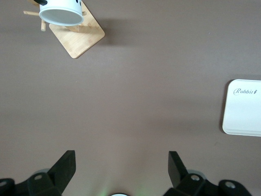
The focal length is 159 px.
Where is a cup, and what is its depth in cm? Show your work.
Position in the image: (61, 14)
Edge pixels: (39, 13), (82, 13)
Span in pixels = 82 - 39 = 43 px
Real span ~ 8.8 cm
Distance = focal length * real span / span in pixels = 159 * 8.8 / 43 = 32.5 cm
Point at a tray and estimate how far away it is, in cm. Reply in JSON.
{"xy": [244, 108], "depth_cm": 62.3}
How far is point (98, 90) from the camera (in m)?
0.64
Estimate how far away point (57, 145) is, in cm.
67.9
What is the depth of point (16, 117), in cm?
66.8
